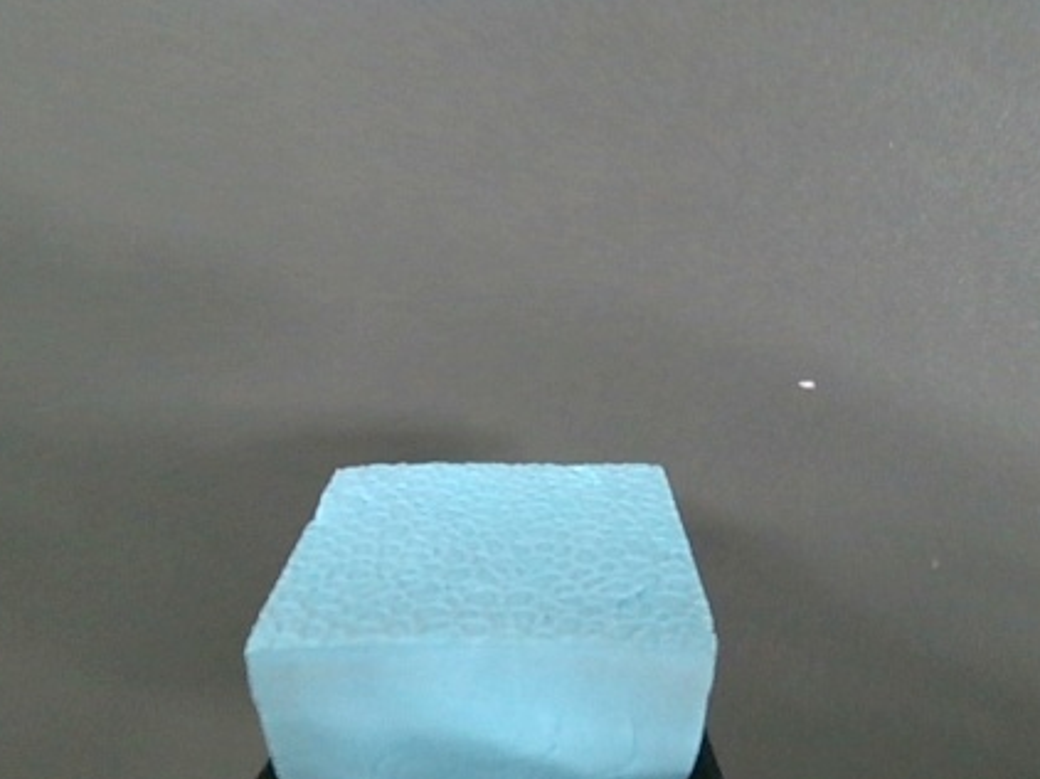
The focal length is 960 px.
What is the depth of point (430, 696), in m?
0.12
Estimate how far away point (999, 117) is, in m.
0.22
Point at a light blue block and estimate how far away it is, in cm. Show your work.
Position in the image: (481, 644)
Endpoints: (264, 732), (701, 732)
Apparent size = 701 - 264 = 437 px
Real size ≈ 5.4 cm
Depth = focal length * real size / apparent size = 960 * 5.4 / 437 = 11.9 cm
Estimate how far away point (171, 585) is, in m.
0.24
